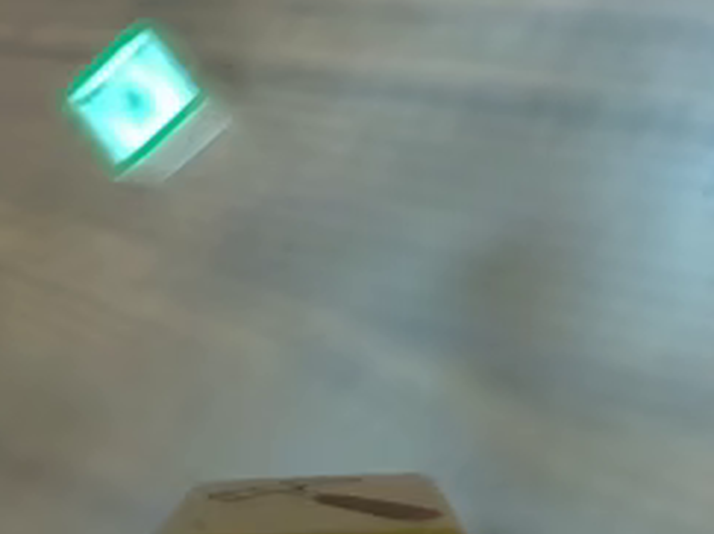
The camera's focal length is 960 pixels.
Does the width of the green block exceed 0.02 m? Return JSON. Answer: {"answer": true}
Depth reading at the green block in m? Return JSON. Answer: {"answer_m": 0.250}
